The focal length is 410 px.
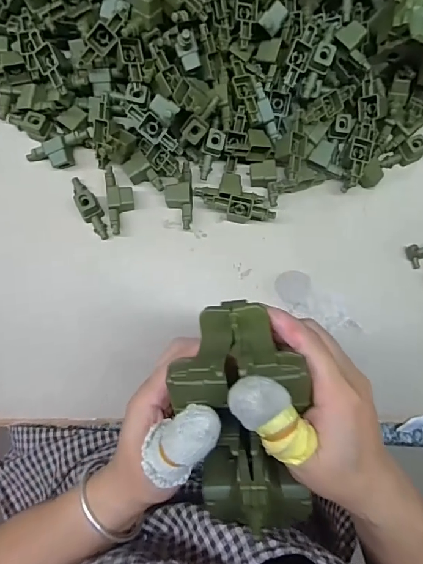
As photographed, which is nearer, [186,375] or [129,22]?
[186,375]

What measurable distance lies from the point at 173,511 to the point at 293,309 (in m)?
0.209

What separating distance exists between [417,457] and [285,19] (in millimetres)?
1342

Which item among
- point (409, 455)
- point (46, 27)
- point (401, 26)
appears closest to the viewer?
point (401, 26)

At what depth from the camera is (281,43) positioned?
37.6cm

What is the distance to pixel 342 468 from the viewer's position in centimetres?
23.1

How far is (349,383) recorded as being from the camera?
23.7cm

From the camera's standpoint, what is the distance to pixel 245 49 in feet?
1.258

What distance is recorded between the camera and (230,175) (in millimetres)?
403

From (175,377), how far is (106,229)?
205 mm

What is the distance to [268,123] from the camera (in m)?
0.395

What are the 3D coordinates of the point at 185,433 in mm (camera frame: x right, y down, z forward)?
(-15, 88, 236)

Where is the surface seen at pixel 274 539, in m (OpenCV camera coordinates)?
(0.044, 0.181, 0.286)

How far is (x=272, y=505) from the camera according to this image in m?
0.284

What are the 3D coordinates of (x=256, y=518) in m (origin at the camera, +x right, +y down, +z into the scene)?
(0.030, 0.159, 0.273)

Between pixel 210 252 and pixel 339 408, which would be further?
pixel 210 252

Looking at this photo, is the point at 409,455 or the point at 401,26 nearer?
the point at 401,26

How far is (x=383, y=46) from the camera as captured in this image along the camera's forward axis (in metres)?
0.376

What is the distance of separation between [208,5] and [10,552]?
494mm

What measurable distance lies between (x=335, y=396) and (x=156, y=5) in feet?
1.158

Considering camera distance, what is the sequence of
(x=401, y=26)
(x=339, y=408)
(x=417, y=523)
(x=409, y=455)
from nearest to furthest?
(x=339, y=408) < (x=417, y=523) < (x=401, y=26) < (x=409, y=455)

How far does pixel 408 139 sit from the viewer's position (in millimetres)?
407

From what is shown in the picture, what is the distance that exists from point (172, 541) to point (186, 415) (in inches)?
6.60
